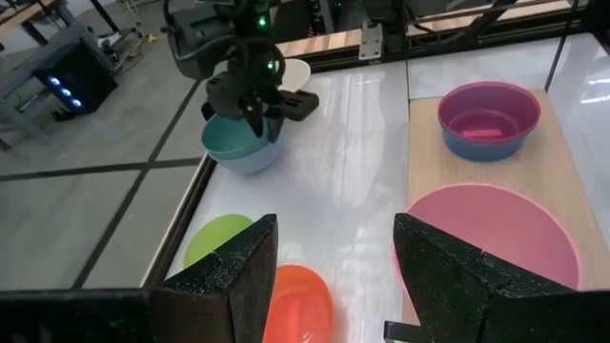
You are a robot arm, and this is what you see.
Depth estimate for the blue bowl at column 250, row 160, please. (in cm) The depth is 51.4 centimetres.
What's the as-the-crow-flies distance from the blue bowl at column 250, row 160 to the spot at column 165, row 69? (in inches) About 99.8 inches apart.
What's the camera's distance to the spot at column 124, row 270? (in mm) Roughly 1382 millimetres.
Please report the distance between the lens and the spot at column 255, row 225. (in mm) Roughly 94 millimetres from the viewpoint.
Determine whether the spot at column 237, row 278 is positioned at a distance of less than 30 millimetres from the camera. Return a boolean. False
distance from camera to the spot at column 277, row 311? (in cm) It's 38.8 centimetres away.
